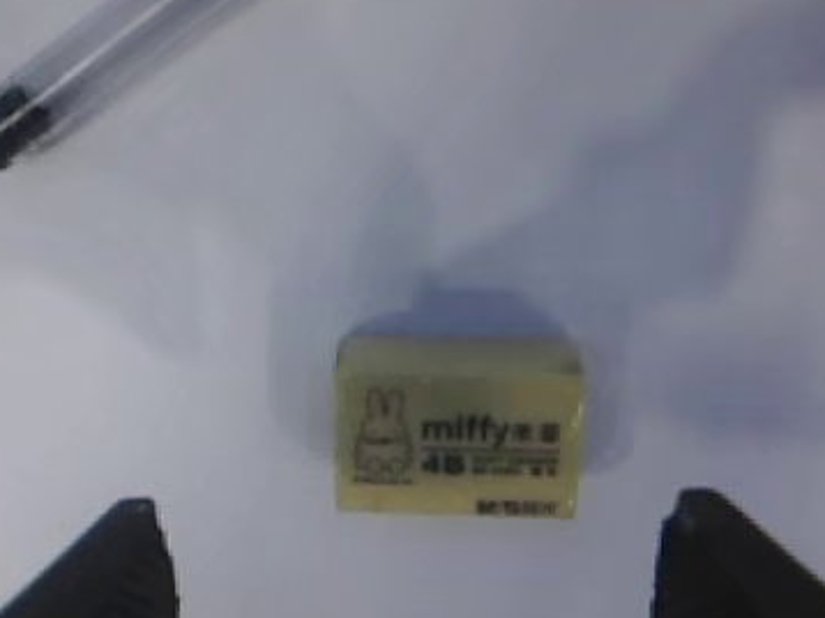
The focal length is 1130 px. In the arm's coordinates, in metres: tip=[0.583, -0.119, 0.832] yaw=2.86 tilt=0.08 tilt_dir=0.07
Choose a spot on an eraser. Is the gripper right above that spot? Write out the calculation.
Eraser: pixel (459, 430)
Spot straight below the gripper: (417, 405)
Error right in the image ≈ 0.005 m
Error up in the image ≈ -0.004 m
Image right, in the arm's axes = (cos(yaw), sin(yaw)) = (cos(2.86), sin(2.86)) = (-0.961, 0.278)
Image up, in the arm's axes = (-sin(yaw), cos(yaw)) = (-0.278, -0.961)
Move = error right × image right + error up × image up = 0.005 × (-0.961, 0.278) + (-0.004) × (-0.278, -0.961) = (-0.004, 0.005) m
New position = tip + move = (0.583, -0.119) + (-0.004, 0.005) = (0.579, -0.114) m
Distance to move = √((-0.004)² + 0.005²) = 0.006 m
Lined up (within 0.02 m)? 0.006 < 0.02, so yes
